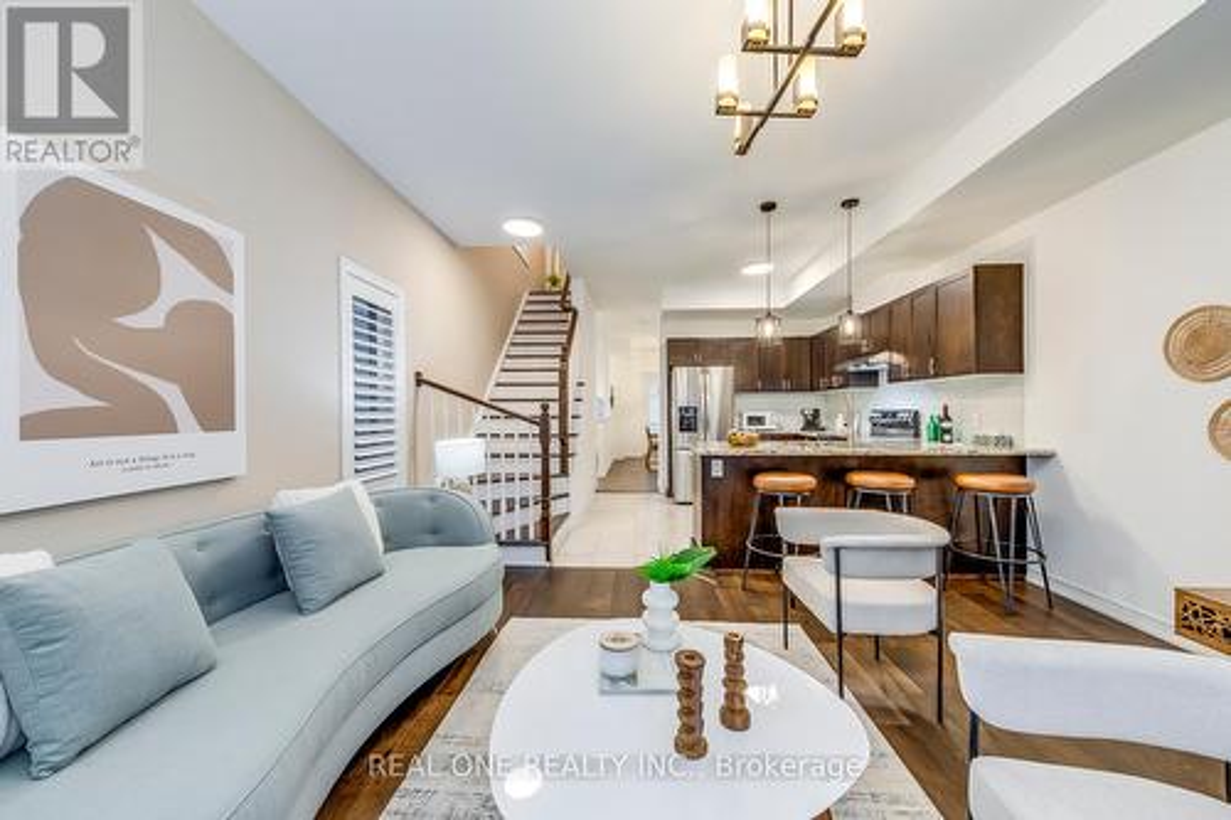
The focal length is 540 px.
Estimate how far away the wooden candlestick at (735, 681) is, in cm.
140.6
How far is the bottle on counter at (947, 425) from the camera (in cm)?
460.9
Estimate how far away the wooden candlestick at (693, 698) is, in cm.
129.6
